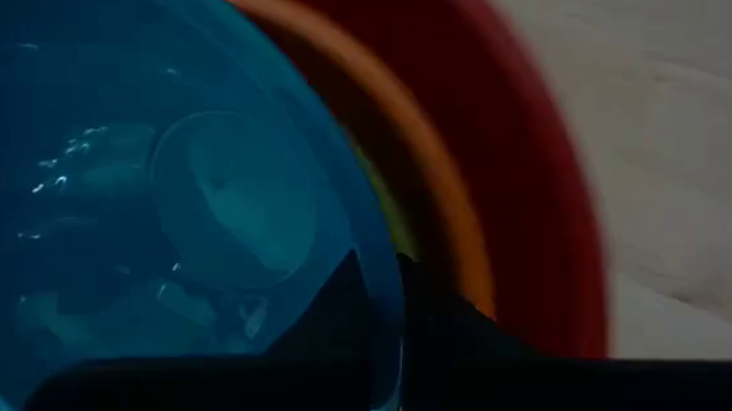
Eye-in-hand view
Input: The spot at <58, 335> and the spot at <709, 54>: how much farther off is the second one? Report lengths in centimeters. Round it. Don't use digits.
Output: Three centimetres.
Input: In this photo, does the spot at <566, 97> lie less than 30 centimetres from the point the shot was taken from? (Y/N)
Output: Y.
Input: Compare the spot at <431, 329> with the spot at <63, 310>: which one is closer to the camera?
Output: The spot at <431, 329>.
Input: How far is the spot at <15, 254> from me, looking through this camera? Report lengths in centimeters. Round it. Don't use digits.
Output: Fourteen centimetres.
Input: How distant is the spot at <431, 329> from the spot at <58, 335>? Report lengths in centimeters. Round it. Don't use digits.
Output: Fourteen centimetres.
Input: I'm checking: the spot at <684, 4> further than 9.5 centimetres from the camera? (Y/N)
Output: Y.
